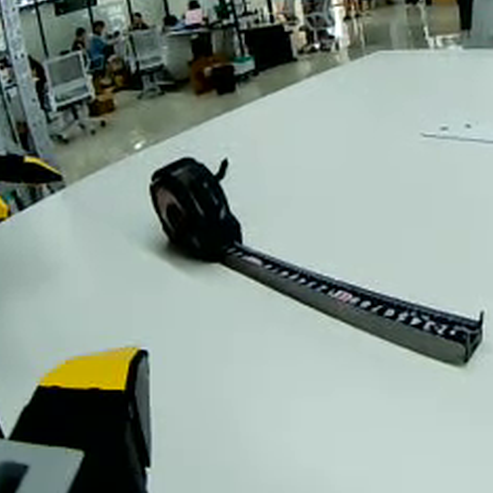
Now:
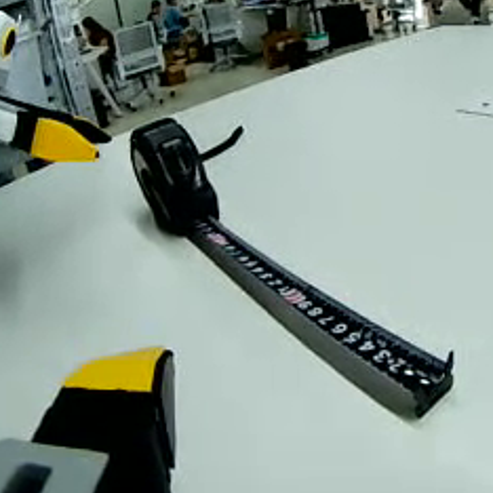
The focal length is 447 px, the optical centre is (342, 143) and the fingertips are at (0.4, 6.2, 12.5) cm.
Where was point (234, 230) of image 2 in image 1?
[263, 251]
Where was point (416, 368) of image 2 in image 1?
[459, 328]
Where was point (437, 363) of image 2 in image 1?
[471, 322]
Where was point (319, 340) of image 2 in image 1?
[374, 324]
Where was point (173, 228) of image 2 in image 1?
[203, 255]
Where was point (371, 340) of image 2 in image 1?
[417, 316]
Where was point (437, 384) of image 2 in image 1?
[474, 337]
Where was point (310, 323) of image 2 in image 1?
[364, 313]
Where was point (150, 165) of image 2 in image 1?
[181, 201]
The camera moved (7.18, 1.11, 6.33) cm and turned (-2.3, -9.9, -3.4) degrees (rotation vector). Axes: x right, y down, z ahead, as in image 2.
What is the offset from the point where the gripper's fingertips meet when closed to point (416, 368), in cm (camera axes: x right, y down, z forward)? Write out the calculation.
In image 1: (459, 328)
Lens distortion: large, but it has little effect on this depth
Without the rotation = (459, 328) rotated by (2.3, 9.9, 3.4) degrees = (532, 327)
Shift in x = 532 - 416 = 116 px
Pixels from centre = 532 - 342 = 190 px
Depth = (focal length * move right - pixels from centre * move ahead) / shift = (447 * 7.18 - 190 * 6.33) / 116 = (3209.46 - 1202.7) / 116 = 2006.76 / 116 = 17.3 cm
Right of the camera ~ 3.2 cm
Down from the camera ~ 9.7 cm
Offset = (right, down, depth) - fingertips = (3.2, 9.7, 17.3) - (0.4, 6.2, 12.5) = (2.8, 3.5, 4.8) cm
Would the fingertips close on that exact spot? no
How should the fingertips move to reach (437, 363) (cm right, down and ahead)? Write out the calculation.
In image 1: (471, 322)
Lens distortion: large, but it has little effect on this depth
Without the rotation = (471, 322) rotated by (2.3, 9.9, 3.4) degrees = (546, 322)
Shift in x = 546 - 437 = 109 px
Pixels from centre = 546 - 342 = 204 px
Depth = (focal length * move right - pixels from centre * move ahead) / shift = (447 * 7.18 - 204 * 6.33) / 109 = (3209.46 - 1291.32) / 109 = 1918.14 / 109 = 17.6 cm
Right of the camera ~ 4.2 cm
Down from the camera ~ 9.7 cm
Offset = (right, down, depth) - fingertips = (4.2, 9.7, 17.6) - (0.4, 6.2, 12.5) = (3.8, 3.5, 5.1) cm
Would the fingertips close on that exact spot? no
